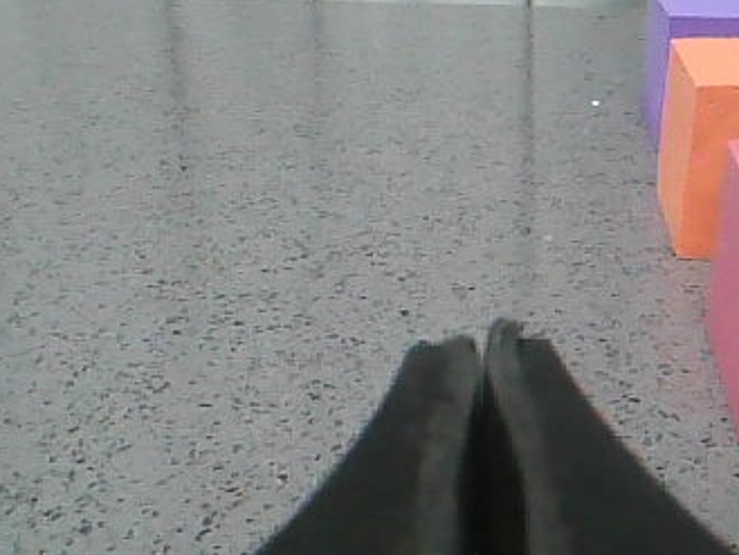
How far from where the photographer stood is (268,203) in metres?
0.42

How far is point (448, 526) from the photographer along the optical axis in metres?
0.09

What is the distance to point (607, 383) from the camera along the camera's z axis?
0.988 feet

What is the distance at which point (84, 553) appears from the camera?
25.1 cm

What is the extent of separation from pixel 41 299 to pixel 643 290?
0.616ft

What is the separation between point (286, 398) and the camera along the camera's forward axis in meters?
0.30

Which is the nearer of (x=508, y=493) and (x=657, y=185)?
(x=508, y=493)

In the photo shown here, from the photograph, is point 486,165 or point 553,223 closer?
point 553,223

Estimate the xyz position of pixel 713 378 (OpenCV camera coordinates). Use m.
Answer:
(0.095, 0.028, 0.301)

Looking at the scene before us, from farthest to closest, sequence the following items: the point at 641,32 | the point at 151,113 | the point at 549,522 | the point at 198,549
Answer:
the point at 641,32, the point at 151,113, the point at 198,549, the point at 549,522

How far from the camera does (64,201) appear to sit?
0.42m

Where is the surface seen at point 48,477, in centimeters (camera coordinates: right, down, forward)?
(-7.4, 4.6, 27.4)

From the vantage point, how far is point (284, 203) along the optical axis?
0.42 m

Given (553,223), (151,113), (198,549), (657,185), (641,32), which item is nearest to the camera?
(198,549)

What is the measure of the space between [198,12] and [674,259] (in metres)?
0.42

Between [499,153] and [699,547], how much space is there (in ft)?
1.29

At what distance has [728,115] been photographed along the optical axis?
341mm

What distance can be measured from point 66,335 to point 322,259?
85 mm

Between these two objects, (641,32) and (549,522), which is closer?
(549,522)

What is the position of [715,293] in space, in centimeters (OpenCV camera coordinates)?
(9.9, 0.5, 31.0)

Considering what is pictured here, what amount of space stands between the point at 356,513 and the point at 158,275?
0.955ft

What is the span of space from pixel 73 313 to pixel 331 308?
0.252 feet

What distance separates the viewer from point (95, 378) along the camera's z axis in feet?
1.03
